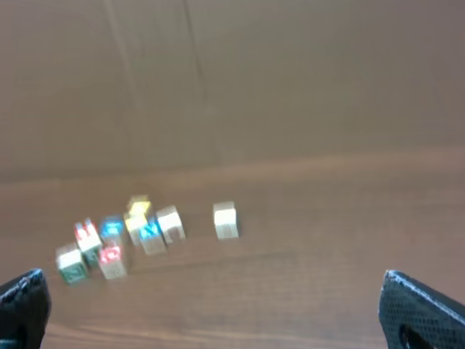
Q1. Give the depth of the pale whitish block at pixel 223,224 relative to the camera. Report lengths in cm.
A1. 47.6 cm

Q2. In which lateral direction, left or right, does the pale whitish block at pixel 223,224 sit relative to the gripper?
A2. right

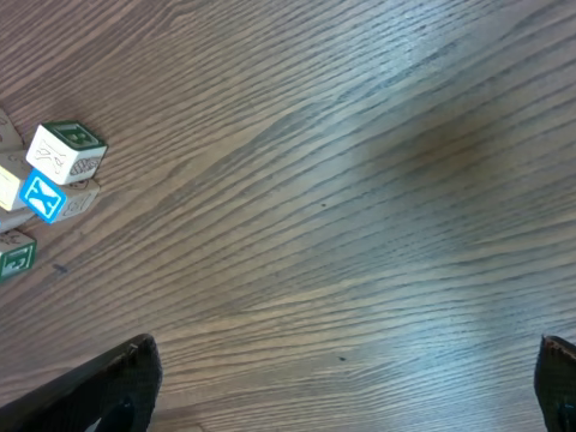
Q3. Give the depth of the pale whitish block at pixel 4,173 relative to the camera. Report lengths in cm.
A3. 26.7 cm

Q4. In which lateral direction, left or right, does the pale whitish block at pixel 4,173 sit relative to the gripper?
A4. left

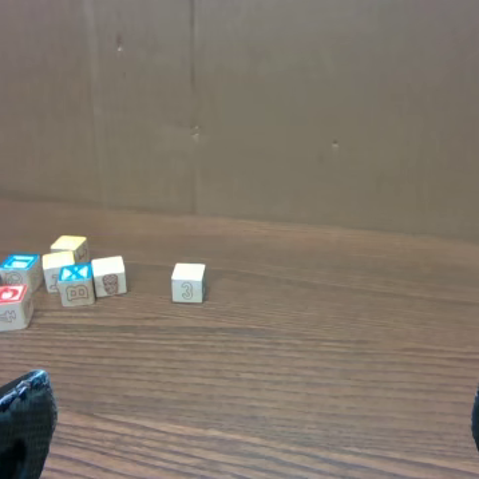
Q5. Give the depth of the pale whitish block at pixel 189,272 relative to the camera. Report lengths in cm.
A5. 43.7 cm

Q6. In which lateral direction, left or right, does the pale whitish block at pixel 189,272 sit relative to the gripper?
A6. left

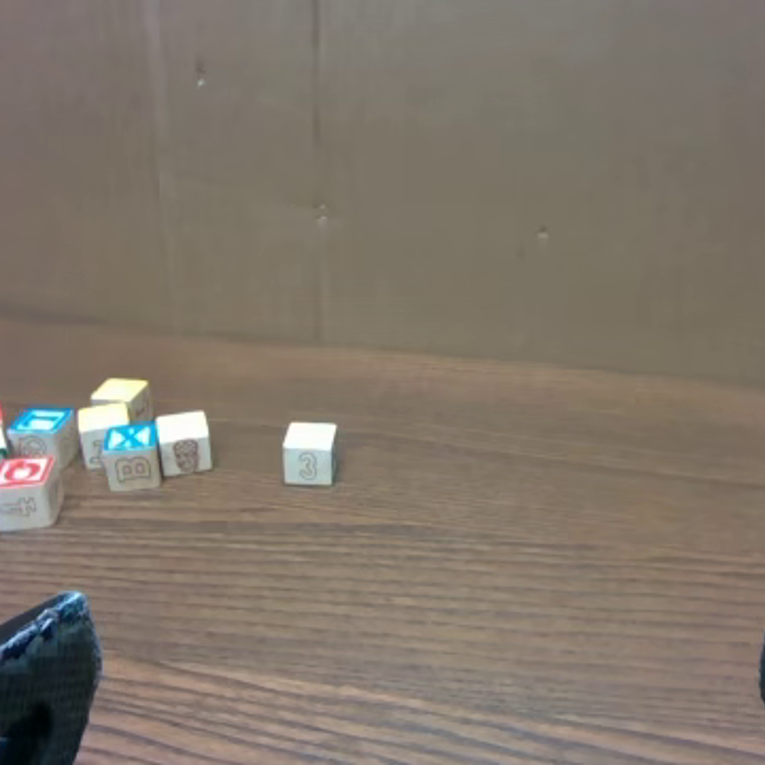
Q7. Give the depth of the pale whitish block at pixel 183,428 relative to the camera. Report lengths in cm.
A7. 44.2 cm

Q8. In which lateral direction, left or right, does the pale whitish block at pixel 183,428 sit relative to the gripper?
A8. left

